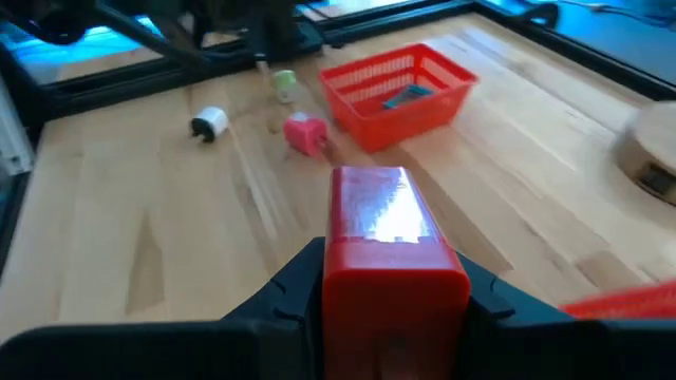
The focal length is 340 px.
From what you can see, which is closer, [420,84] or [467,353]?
[467,353]

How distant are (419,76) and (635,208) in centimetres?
27.6

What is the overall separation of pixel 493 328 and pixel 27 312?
0.368 meters

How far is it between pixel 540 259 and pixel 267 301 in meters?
0.285

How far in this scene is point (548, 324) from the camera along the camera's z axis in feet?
0.150

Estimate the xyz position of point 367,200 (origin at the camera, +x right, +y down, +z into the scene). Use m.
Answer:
(0.006, 0.003, 0.091)

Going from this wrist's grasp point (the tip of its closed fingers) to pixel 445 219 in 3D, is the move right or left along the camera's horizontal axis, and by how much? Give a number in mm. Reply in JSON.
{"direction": "right", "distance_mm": 83}

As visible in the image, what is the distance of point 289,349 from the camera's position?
49 millimetres

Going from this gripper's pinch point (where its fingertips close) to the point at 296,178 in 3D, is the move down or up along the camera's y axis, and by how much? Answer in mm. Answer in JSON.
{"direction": "up", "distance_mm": 30}

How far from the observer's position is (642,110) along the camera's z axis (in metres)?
0.358

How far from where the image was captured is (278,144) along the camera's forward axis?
1.337 ft

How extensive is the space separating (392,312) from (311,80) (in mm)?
481

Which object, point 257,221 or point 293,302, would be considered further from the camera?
point 257,221

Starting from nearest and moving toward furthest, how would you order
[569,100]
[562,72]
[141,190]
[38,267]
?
[38,267] < [141,190] < [569,100] < [562,72]

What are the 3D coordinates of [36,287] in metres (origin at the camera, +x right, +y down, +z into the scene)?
(-0.268, 0.085, 0.292)

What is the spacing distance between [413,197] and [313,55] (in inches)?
20.58

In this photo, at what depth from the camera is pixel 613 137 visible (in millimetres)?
383

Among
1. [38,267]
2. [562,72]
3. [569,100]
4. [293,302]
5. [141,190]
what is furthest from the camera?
[562,72]

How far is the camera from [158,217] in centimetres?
33.9

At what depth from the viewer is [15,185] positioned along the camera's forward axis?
38.4 cm

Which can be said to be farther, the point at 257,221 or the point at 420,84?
the point at 420,84

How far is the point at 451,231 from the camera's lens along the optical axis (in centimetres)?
30.8

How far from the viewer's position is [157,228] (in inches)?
13.01

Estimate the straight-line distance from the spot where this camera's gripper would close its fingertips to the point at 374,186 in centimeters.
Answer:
2.2

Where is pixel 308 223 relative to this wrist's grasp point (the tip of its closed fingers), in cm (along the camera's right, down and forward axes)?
(-4.5, 1.3, 21.5)

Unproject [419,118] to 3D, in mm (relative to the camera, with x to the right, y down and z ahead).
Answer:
(83, -80, 383)

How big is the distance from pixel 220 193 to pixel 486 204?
26.9cm
